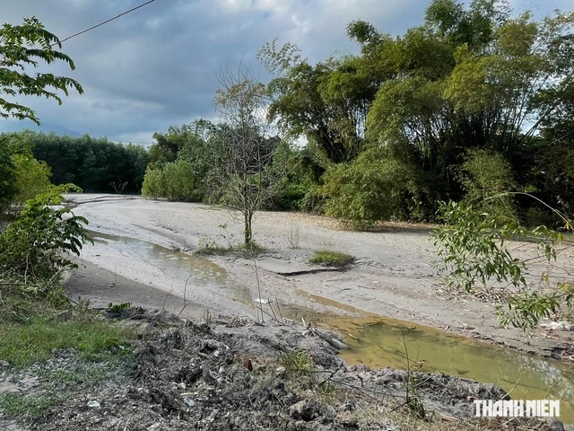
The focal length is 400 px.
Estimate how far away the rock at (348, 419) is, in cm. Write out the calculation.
Opposite edges: (337, 420), (357, 420)
True size ≈ 13.3 cm
Size in pixels = 357 − 337 = 20 px
Distance from the camera = focal length × true size ÷ size in pixels = 400 × 13.3 ÷ 20 = 266.0 cm
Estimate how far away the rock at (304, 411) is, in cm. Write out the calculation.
Opposite edges: (288, 410), (319, 410)
True size ≈ 20.5 cm
Size in pixels = 319 − 288 = 31 px
Distance from the camera = focal length × true size ÷ size in pixels = 400 × 20.5 ÷ 31 = 264.5 cm
